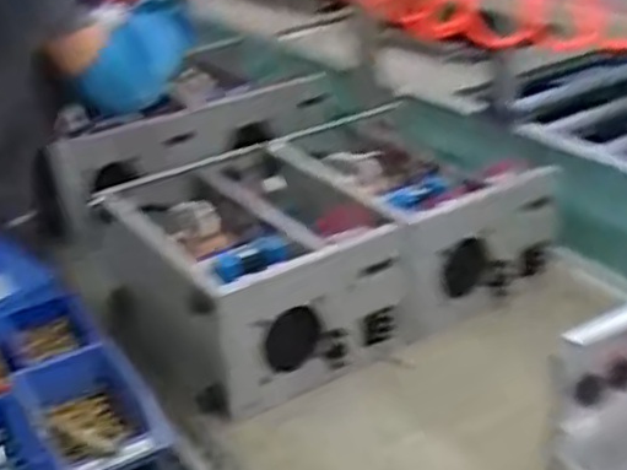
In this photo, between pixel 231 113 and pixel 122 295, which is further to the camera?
pixel 231 113

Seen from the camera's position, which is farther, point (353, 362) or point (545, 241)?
point (545, 241)

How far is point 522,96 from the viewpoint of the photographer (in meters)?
2.04

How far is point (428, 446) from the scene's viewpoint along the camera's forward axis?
100.4 cm

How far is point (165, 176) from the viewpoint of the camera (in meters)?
1.29

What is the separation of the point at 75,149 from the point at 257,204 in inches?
18.98

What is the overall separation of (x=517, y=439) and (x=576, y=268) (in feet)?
1.42

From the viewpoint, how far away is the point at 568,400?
72.8cm

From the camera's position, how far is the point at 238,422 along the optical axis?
1.05m

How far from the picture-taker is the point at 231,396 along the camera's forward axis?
1047mm

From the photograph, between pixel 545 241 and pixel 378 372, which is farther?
pixel 545 241

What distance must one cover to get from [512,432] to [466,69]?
1.32 meters

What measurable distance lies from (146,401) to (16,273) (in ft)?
1.29

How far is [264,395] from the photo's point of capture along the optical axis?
105.9cm

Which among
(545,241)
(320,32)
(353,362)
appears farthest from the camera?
(320,32)

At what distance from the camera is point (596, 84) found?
207.1 cm

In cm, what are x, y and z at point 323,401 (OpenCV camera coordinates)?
(1.2, 20.4, 107.3)

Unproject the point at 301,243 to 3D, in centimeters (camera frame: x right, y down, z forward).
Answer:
(-1.5, 1.1, 107.8)

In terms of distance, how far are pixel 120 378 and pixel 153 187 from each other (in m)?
0.36

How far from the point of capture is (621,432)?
0.77 m

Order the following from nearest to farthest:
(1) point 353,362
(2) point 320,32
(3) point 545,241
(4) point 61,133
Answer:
(1) point 353,362
(3) point 545,241
(4) point 61,133
(2) point 320,32

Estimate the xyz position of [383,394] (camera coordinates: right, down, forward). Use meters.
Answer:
(0.085, 0.195, 1.076)
